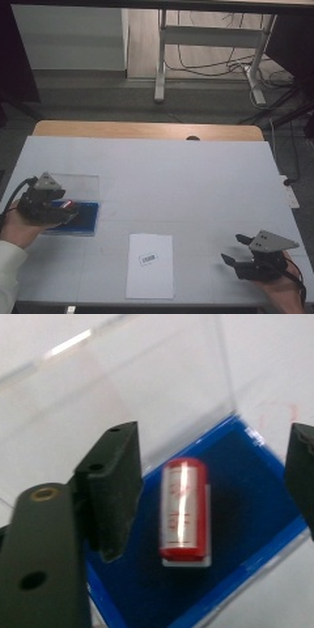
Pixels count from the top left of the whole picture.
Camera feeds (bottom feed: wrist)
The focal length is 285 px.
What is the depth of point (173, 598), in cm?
14.9
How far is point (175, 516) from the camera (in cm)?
13.5
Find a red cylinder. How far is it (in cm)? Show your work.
Location: (183, 510)
Edges: (184, 458), (184, 567)
Size in pixels = 567 − 458 = 109 px
Actual size ≈ 5.5 cm
Depth = focal length × actual size / size in pixels = 285 × 5.5 / 109 = 14.4 cm
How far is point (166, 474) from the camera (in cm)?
14.5
